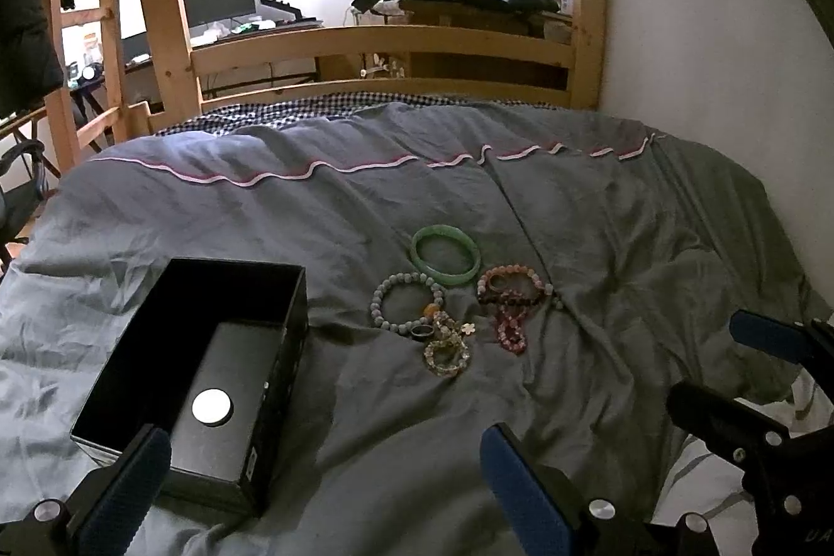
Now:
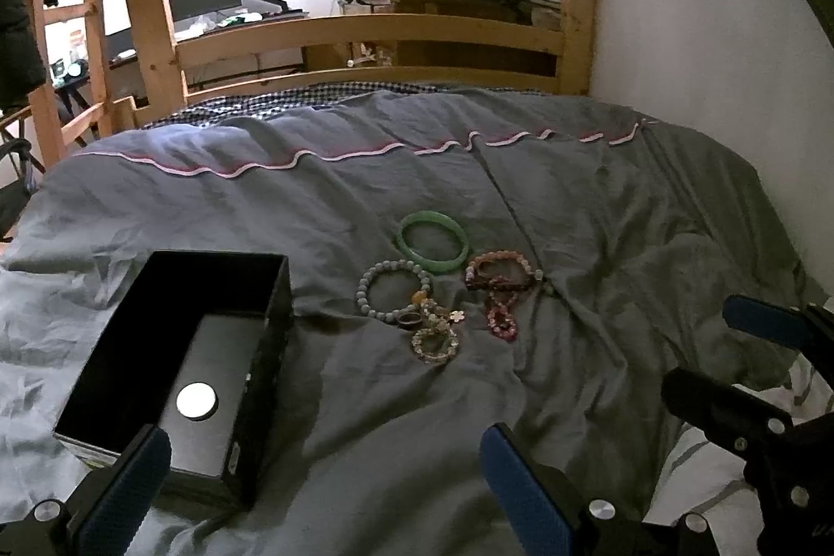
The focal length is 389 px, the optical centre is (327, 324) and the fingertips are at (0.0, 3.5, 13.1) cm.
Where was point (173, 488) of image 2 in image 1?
[181, 493]
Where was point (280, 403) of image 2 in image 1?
[294, 412]
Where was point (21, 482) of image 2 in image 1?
[33, 483]
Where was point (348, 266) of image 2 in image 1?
[362, 279]
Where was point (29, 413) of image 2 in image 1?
[43, 415]
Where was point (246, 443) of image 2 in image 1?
[261, 451]
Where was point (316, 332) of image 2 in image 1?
[331, 343]
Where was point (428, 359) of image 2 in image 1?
[439, 371]
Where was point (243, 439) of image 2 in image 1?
[259, 446]
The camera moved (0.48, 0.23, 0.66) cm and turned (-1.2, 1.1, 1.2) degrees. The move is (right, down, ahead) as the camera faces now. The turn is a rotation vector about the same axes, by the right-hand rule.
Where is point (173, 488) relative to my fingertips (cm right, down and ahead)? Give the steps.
In image 1: (181, 493)
Lens distortion: too large to triangulate
Depth: about 20.5 cm
Right of the camera: about -9.3 cm
Down from the camera: about 9.8 cm
Offset = (right, down, depth) - fingertips = (-9.3, 9.8, 20.5) - (0.0, 3.5, 13.1) = (-9.3, 6.3, 7.4) cm
Between the fingers? no
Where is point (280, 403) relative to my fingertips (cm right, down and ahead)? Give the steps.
In image 1: (294, 412)
Lens distortion: small
With the camera's turn undone = (294, 412) rotated by (1.2, -1.1, -1.2) degrees = (288, 404)
Disparity in x = 288 - 280 = 8 px, too small to triangulate
Depth: about 27.1 cm
Right of the camera = (x - centre x) * depth / focal length = (280 - 327) * 27.1 / 389 = -3.3 cm
Down from the camera = (y - centre y) * depth / focal length = (403 - 324) * 27.1 / 389 = 5.5 cm
Offset = (right, down, depth) - fingertips = (-3.3, 5.5, 27.1) - (0.0, 3.5, 13.1) = (-3.3, 2.0, 14.0) cm
Between the fingers? no
